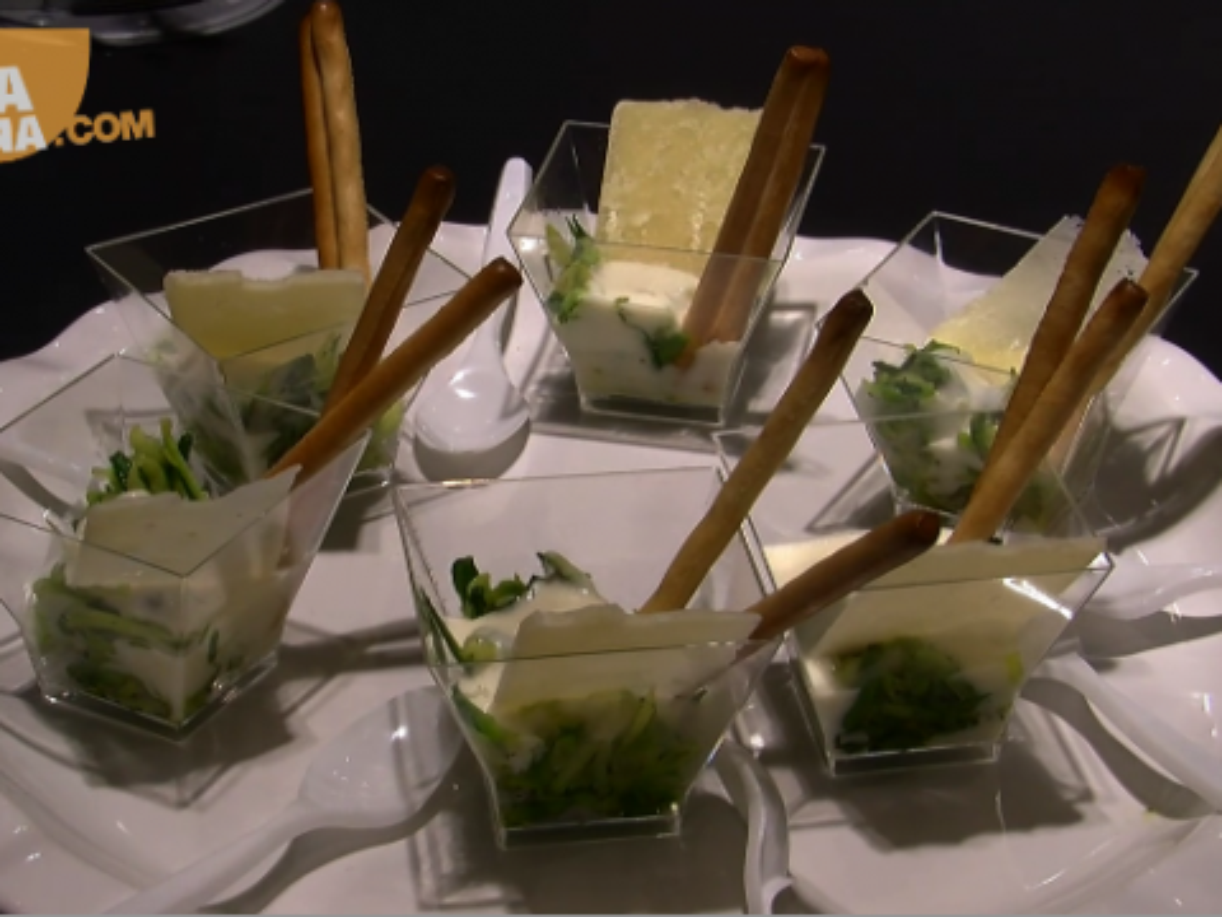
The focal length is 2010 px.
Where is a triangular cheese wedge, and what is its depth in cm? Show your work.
Pixel: (260, 306)
Edge pixels: (171, 312), (362, 299)
Span in the image = √((362 − 171)² + (312 − 299)²) = 191 px
Physical span ≈ 4.2 cm
Distance from the camera = focal length × physical span ÷ span in the image = 2010 × 4.2 ÷ 191 = 44.2 cm
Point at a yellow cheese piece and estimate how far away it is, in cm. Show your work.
Pixel: (1029, 299)
Edge pixels: (953, 345), (1129, 233)
Span in the image = √((1129 − 953)² + (345 − 233)²) = 209 px
Physical span ≈ 5.0 cm
Distance from the camera = focal length × physical span ÷ span in the image = 2010 × 5.0 ÷ 209 = 48.1 cm
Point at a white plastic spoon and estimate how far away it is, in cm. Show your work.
Pixel: (482, 365)
Edge pixels: (462, 452), (518, 159)
Span in the image = √((518 − 462)² + (452 − 159)²) = 298 px
Physical span ≈ 7.2 cm
Distance from the camera = focal length × physical span ÷ span in the image = 2010 × 7.2 ÷ 298 = 48.6 cm
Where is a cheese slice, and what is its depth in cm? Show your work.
Pixel: (617, 653)
Edge pixels: (505, 668), (754, 627)
Span in the image = √((754 − 505)² + (668 − 627)²) = 252 px
Physical span ≈ 4.6 cm
Distance from the camera = focal length × physical span ÷ span in the image = 2010 × 4.6 ÷ 252 = 36.7 cm
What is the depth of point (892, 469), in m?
0.461
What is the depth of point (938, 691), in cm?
39.8
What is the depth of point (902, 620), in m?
0.387
